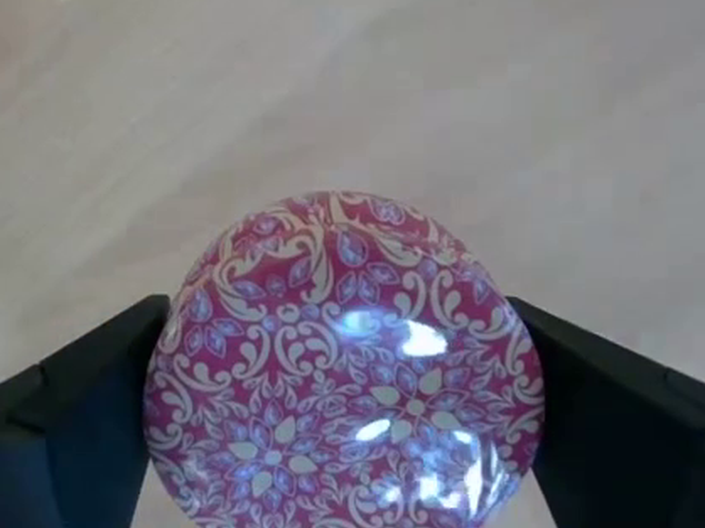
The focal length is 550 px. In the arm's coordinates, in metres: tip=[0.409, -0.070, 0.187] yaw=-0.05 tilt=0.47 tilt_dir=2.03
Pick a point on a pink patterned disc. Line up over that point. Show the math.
Pink patterned disc: at (346, 377)
Where the gripper would land: (339, 322)
Error right in the image ≈ 0.005 m
Error up in the image ≈ -0.004 m
Image right, in the arm's axes = (cos(yaw), sin(yaw)) = (cos(-0.05), sin(-0.05)) = (0.999, -0.050)
Image up, in the arm's axes = (-sin(yaw), cos(yaw)) = (0.050, 0.999)
Move = error right × image right + error up × image up = 0.005 × (0.999, -0.050) + (-0.004) × (0.050, 0.999) = (0.005, -0.004) m
New position = tip + move = (0.409, -0.070) + (0.005, -0.004) = (0.414, -0.074) m
Distance to move = √(0.005² + (-0.004)²) = 0.006 m
Lined up already (within 0.02 m)? 0.006 < 0.02, so yes
